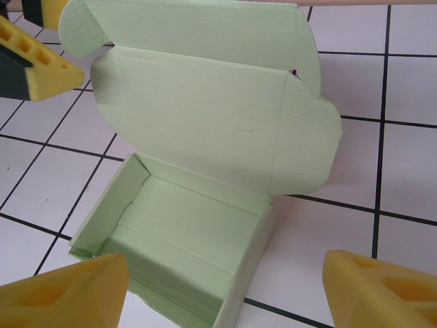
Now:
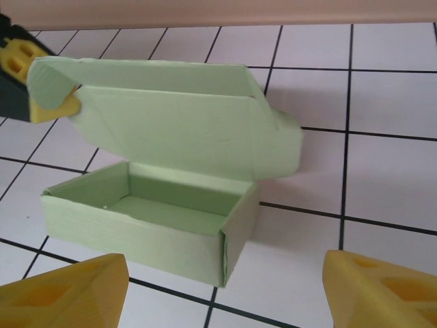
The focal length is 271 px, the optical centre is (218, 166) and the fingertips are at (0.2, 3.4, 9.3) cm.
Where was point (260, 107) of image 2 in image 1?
[300, 87]
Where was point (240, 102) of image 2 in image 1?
[276, 79]
